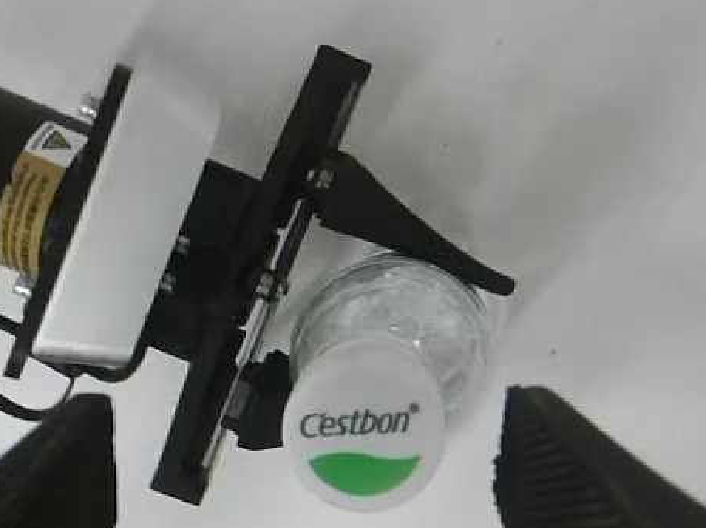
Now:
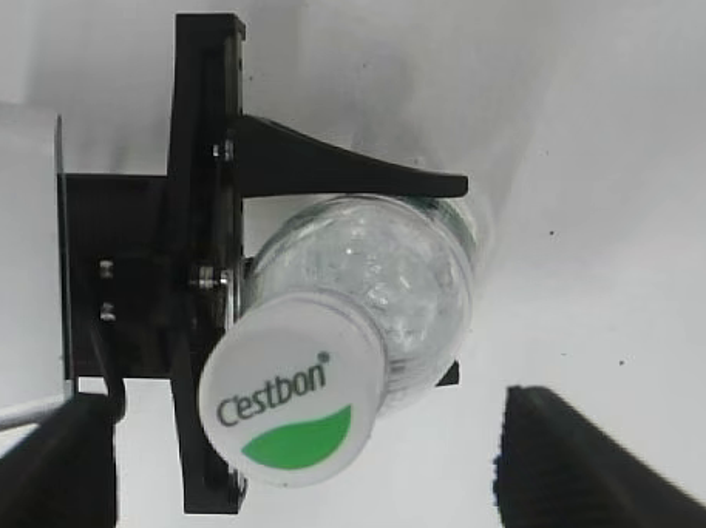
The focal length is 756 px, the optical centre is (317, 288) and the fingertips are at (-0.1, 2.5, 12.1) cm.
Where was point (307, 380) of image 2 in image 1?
[392, 422]
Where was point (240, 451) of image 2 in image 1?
[307, 462]
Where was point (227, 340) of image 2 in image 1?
[331, 363]
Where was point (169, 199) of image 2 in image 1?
[255, 203]
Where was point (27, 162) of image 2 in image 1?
[185, 137]
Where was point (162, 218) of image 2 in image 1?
[245, 218]
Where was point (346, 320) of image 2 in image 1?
[430, 380]
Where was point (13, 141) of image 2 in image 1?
[182, 116]
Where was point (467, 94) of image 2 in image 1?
[521, 204]
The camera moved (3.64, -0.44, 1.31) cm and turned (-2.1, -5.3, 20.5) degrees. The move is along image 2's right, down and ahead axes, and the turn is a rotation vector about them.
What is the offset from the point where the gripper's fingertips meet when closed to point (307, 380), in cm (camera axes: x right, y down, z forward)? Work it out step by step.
Same point in image 1: (392, 422)
Lens distortion: small
Without the rotation = (392, 422) rotated by (2.1, 5.3, -20.5) degrees = (499, 349)
Disparity in x = 499 − 307 = 192 px
Pixels from centre = 499 − 317 = 182 px
Depth = (focal length × move right − pixels from centre × move ahead) ÷ disparity = (756 × 3.64 − 182 × 1.31) ÷ 192 = (2751.84 − 238.42) ÷ 192 = 2513.42 ÷ 192 = 13.1 cm
Right of the camera = (x − centre x) × depth ÷ focal length = (307 − 317) × 13.1 ÷ 756 = -0.2 cm
Down from the camera = (y − centre y) × depth ÷ focal length = (380 − 288) × 13.1 ÷ 756 = 1.6 cm
From the fingertips = (right, down, depth) − fingertips = (-0.2, 1.6, 13.1) − (-0.1, 2.5, 12.1) = (-0.1, -0.9, 1.0) cm
Would the fingertips close on that exact spot? maybe
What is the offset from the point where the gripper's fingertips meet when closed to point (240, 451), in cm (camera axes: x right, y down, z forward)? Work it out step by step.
Same point in image 1: (307, 462)
Lens distortion: small
Without the rotation = (307, 462) rotated by (2.1, 5.3, -20.5) degrees = (432, 415)
Disparity in x = 432 − 240 = 192 px
Pixels from centre = 432 − 317 = 115 px
Depth = (focal length × move right − pixels from centre × move ahead) ÷ disparity = (756 × 3.64 − 115 × 1.31) ÷ 192 = (2751.84 − 150.65) ÷ 192 = 2601.19 ÷ 192 = 13.5 cm
Right of the camera = (x − centre x) × depth ÷ focal length = (240 − 317) × 13.5 ÷ 756 = -1.4 cm
Down from the camera = (y − centre y) × depth ÷ focal length = (451 − 288) × 13.5 ÷ 756 = 2.9 cm
From the fingertips = (right, down, depth) − fingertips = (-1.4, 2.9, 13.5) − (-0.1, 2.5, 12.1) = (-1.3, 0.4, 1.4) cm
Would the fingertips close on that exact spot? maybe
